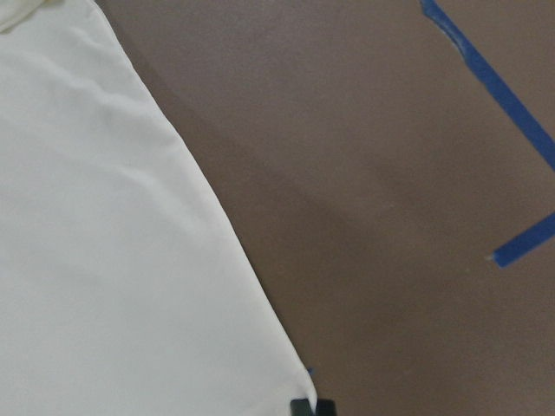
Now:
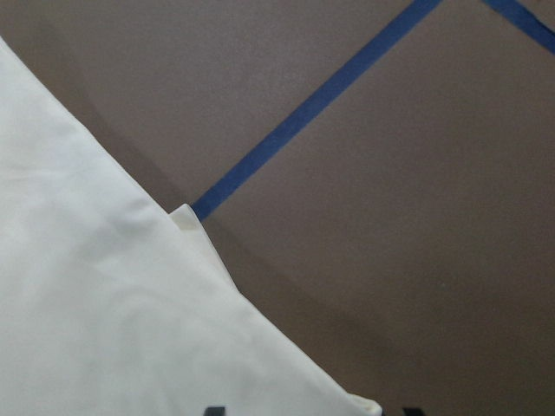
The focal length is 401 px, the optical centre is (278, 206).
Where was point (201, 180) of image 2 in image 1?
out of view
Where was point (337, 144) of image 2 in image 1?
out of view
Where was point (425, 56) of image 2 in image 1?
out of view
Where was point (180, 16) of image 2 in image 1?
out of view
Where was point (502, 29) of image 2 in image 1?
out of view
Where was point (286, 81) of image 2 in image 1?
out of view
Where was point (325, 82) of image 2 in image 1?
out of view
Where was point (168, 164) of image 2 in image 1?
out of view
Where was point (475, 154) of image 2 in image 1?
out of view
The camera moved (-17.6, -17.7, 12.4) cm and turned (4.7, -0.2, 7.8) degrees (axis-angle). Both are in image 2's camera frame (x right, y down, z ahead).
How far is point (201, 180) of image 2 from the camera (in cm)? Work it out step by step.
In image 1: out of view, so can't triangulate
Depth ≈ 20.3 cm
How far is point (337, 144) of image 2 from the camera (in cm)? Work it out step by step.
In image 1: out of view, so can't triangulate
Depth ≈ 19.3 cm
